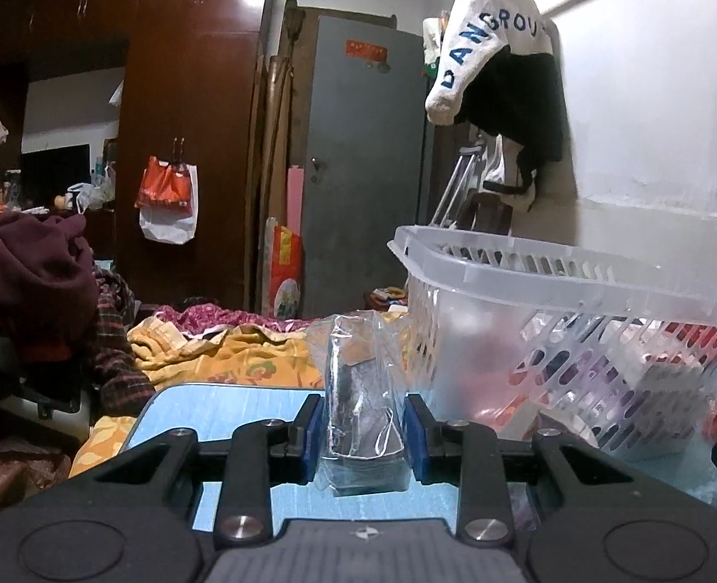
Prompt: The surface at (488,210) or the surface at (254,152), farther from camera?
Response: The surface at (254,152)

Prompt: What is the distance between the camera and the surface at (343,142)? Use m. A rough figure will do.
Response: 2.49 metres

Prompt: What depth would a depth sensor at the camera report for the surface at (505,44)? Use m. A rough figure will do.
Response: 1.03 metres

